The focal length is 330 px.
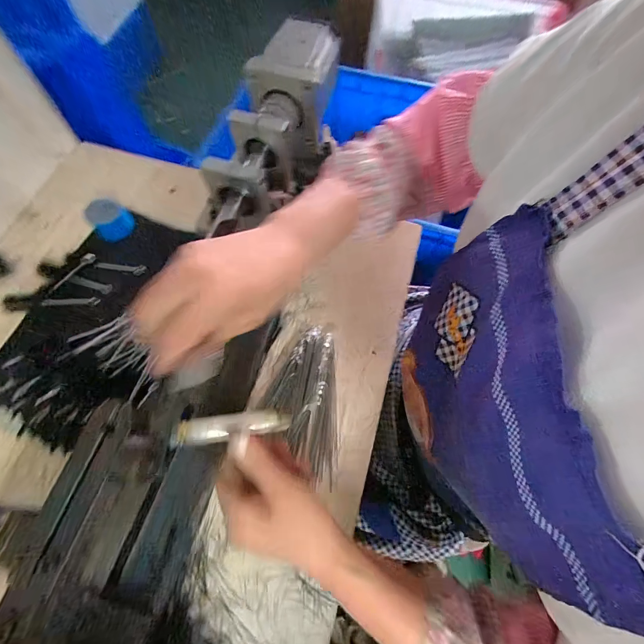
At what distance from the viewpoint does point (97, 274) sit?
449mm

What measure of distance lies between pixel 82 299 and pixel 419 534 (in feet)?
1.737

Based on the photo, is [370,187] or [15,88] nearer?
[370,187]

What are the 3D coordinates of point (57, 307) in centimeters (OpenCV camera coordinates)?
(-34.5, -1.9, 42.5)

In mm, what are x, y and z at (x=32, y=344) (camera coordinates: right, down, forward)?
(-371, 29, 418)

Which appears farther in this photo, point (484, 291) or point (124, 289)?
point (124, 289)

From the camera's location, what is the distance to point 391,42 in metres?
1.041

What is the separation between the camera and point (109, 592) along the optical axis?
0.953 feet

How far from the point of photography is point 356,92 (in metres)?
0.771

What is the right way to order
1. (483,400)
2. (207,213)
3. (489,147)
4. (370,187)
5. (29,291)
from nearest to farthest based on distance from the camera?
(483,400) → (489,147) → (370,187) → (207,213) → (29,291)

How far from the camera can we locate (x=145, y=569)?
0.310 metres

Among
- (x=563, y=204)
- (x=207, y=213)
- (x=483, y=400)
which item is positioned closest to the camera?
(x=563, y=204)

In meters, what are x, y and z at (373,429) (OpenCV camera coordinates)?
(0.062, 0.131, 0.395)

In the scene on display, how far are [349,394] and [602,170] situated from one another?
1.015ft

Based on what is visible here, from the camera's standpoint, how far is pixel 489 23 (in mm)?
985

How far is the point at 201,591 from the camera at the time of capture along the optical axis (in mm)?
329

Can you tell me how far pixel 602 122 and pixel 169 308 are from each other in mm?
272

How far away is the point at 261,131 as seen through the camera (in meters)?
0.337

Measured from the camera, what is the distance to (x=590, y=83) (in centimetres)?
18.4

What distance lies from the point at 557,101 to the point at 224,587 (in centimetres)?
49.2

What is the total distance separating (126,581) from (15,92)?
2.109 ft

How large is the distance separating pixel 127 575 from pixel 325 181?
0.403m

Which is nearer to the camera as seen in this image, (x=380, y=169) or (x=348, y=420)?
(x=380, y=169)
